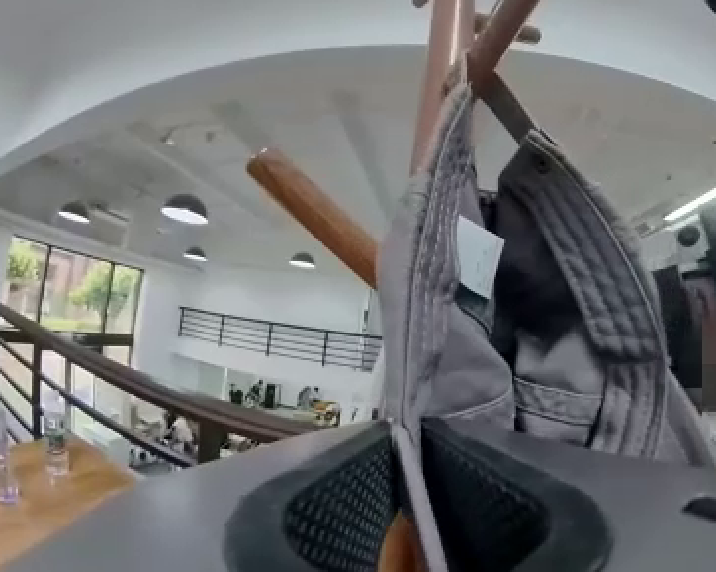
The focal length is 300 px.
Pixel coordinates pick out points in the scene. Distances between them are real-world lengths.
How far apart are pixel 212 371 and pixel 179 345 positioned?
1.114 m

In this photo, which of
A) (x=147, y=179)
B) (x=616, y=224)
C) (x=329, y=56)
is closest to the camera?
(x=616, y=224)

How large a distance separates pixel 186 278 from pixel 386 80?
26.663ft

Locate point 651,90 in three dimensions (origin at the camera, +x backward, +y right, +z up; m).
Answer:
(-0.620, 1.006, 0.705)

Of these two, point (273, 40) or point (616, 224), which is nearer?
point (616, 224)

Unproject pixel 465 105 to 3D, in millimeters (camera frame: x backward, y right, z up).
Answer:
(-118, 47, 83)

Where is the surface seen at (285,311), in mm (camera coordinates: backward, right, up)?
(-7019, -1685, -599)

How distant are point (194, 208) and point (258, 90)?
2.327 meters

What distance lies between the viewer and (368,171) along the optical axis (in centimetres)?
439.7

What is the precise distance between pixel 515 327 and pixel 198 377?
933.9 cm

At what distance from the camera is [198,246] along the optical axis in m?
6.796

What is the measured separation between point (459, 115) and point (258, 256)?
7.311 meters

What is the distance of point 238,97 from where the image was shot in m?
1.193

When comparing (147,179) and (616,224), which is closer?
(616,224)

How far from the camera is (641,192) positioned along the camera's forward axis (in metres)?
2.797

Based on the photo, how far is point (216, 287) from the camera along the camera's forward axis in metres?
7.441

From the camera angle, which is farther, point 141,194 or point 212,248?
point 212,248

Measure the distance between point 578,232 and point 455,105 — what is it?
3.20 inches

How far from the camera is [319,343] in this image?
6.843 metres

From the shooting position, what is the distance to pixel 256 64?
97.7cm

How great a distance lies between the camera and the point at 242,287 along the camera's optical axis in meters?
7.287

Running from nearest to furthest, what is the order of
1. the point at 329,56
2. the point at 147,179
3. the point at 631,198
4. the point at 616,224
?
the point at 616,224, the point at 329,56, the point at 631,198, the point at 147,179

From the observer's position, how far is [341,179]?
15.778 feet
